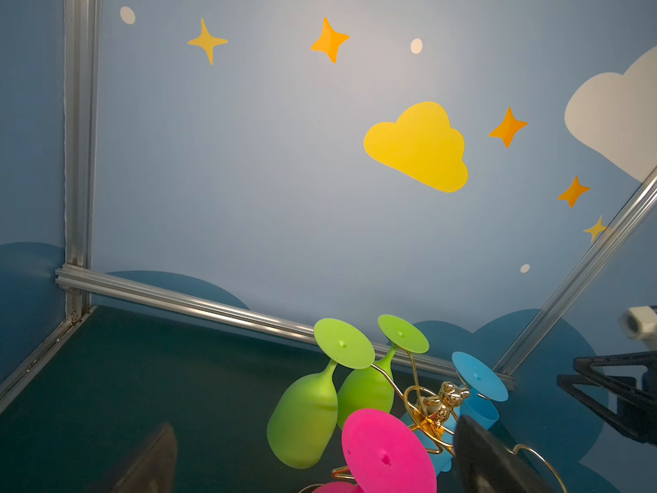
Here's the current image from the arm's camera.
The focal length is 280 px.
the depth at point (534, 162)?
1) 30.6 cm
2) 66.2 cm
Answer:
2) 66.2 cm
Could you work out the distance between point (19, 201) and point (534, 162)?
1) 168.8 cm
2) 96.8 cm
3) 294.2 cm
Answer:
2) 96.8 cm
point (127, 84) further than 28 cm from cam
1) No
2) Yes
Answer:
2) Yes
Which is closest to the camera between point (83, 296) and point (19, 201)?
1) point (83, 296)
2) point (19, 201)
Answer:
2) point (19, 201)
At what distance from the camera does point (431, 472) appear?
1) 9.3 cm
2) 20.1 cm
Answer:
2) 20.1 cm
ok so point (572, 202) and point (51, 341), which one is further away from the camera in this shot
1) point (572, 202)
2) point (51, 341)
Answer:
1) point (572, 202)
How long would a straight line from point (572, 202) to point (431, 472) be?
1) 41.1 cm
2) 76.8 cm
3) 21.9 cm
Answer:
2) 76.8 cm
